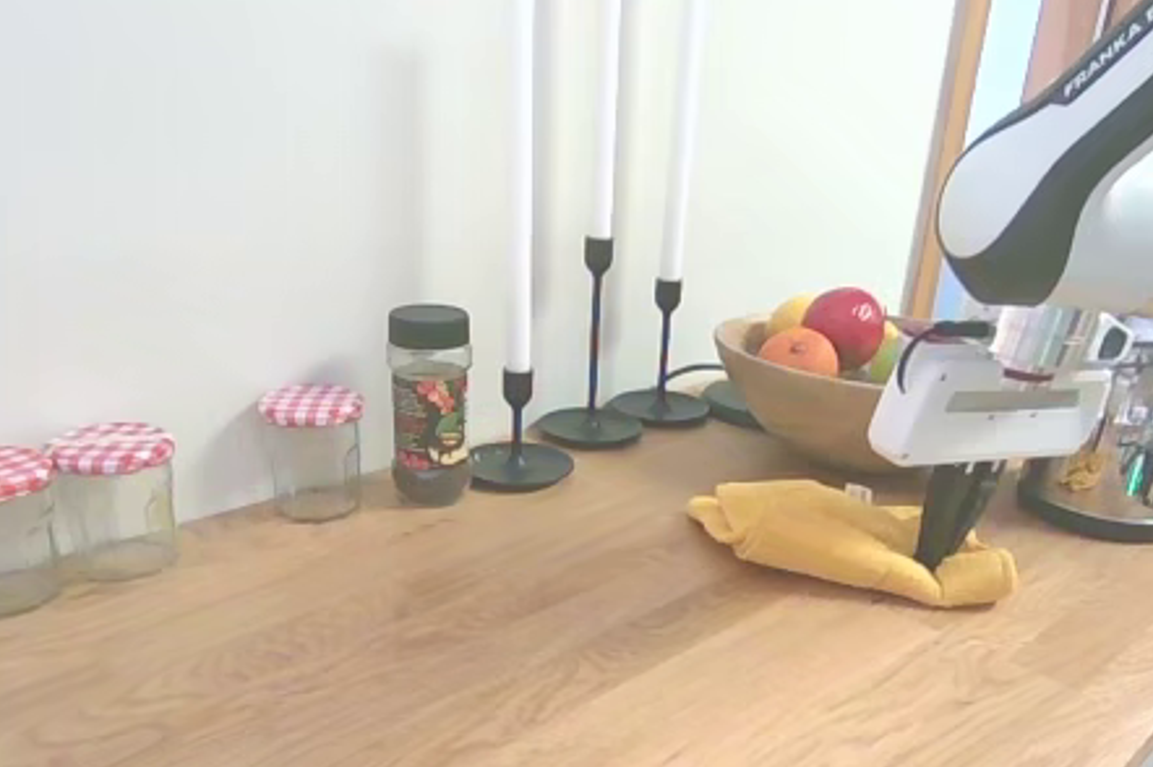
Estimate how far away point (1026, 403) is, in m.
0.713
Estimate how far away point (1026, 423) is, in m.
0.719
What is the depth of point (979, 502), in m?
0.748
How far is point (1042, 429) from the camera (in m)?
0.731
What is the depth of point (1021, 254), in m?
0.527
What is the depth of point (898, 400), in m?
0.667
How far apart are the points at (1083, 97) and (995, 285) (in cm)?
9.8
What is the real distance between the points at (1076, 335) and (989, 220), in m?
0.166
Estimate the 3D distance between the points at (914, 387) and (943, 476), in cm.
10.5
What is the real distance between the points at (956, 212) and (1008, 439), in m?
0.219
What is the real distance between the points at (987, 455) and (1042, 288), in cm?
19.1
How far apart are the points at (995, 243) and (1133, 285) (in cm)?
8.5
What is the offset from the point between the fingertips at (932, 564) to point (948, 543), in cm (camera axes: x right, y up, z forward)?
0.3, 1.6, -2.4
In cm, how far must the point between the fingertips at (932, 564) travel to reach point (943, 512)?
5.2
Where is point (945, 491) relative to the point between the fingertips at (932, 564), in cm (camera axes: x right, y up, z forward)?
-0.5, 5.4, -4.1
